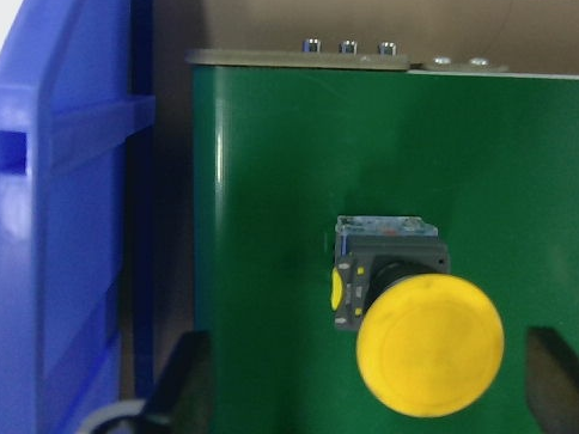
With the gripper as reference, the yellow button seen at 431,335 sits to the right.
